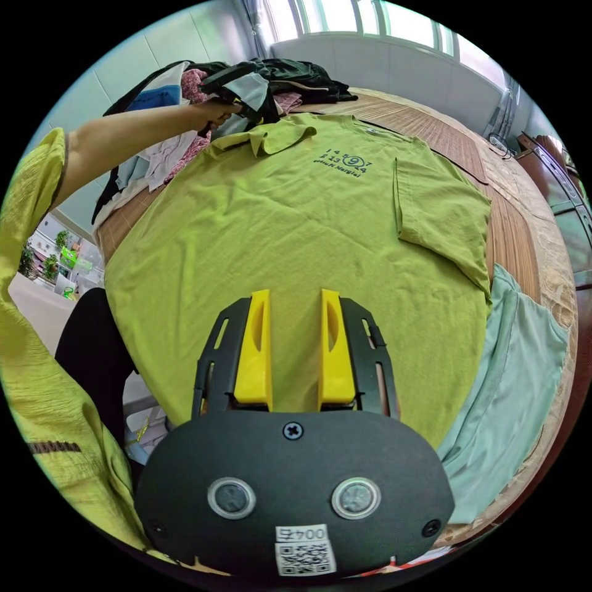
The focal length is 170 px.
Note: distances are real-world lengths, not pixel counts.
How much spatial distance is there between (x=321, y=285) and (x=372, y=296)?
0.208ft

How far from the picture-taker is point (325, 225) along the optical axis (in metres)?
0.23

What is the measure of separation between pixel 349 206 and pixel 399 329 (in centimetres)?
19.4

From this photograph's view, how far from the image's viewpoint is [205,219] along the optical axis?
27.5cm

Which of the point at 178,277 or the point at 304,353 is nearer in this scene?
the point at 304,353

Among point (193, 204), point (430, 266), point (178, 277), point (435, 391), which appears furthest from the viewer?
point (193, 204)

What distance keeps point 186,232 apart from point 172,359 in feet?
0.74

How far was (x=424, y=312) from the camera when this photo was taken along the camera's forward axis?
0.18m

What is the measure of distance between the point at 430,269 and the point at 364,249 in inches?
3.94

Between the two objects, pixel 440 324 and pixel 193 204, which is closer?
pixel 440 324

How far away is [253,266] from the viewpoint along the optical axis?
0.741 feet

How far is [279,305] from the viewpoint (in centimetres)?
20.4

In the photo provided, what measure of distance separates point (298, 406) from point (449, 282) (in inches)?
10.04

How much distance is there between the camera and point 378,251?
211 millimetres

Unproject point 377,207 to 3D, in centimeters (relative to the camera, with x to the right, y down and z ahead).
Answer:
(13.2, -14.8, 23.5)

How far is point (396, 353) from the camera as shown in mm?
169

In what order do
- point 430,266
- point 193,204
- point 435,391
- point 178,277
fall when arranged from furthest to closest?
point 193,204, point 178,277, point 430,266, point 435,391

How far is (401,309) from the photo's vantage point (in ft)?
0.60

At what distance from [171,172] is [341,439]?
64.5 cm

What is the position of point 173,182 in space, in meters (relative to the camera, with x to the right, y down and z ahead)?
(-0.319, -0.309, 0.322)

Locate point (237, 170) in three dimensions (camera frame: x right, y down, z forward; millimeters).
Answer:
(-131, -295, 316)

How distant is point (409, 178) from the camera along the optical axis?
24.8 cm

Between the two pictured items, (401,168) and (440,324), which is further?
(401,168)
